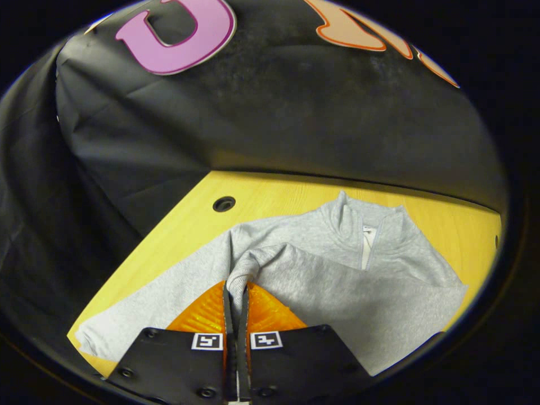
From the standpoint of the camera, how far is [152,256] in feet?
0.960

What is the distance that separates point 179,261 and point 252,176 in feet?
0.985

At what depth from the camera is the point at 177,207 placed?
42.0cm

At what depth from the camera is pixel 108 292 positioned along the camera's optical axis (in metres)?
0.203

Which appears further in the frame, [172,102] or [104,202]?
[104,202]

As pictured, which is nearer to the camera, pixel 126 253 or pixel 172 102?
pixel 172 102

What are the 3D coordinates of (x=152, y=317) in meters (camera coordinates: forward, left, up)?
(0.171, 0.161, -0.195)

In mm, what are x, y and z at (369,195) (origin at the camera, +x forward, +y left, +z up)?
(351, -219, 18)

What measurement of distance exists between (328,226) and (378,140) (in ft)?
0.673

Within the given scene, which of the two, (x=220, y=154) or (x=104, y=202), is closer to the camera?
(x=220, y=154)

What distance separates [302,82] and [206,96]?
0.184 metres

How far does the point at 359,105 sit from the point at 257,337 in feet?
1.145

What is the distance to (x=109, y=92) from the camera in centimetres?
23.7

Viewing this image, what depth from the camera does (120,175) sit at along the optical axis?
0.423 m

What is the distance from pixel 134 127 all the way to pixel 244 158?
0.312 m

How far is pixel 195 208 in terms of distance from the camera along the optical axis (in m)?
0.404

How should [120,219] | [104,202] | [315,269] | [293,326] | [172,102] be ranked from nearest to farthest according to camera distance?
[293,326] → [315,269] → [172,102] → [104,202] → [120,219]

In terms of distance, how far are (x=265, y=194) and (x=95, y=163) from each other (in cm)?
56.9

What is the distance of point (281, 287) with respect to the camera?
178mm

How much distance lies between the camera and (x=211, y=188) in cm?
46.3

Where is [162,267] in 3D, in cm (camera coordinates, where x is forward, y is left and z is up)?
(27.0, 19.4, -13.8)

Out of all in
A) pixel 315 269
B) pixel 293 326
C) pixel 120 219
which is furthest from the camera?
pixel 120 219

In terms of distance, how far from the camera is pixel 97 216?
469 millimetres
